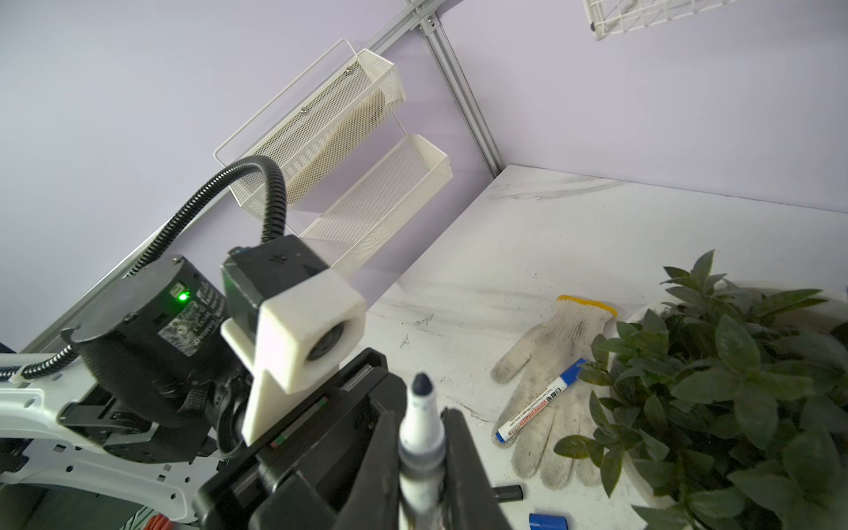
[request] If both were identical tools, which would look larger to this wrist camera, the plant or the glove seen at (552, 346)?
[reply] the plant
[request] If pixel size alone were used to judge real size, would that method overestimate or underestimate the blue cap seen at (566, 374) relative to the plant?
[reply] underestimate
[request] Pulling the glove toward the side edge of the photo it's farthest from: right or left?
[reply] left
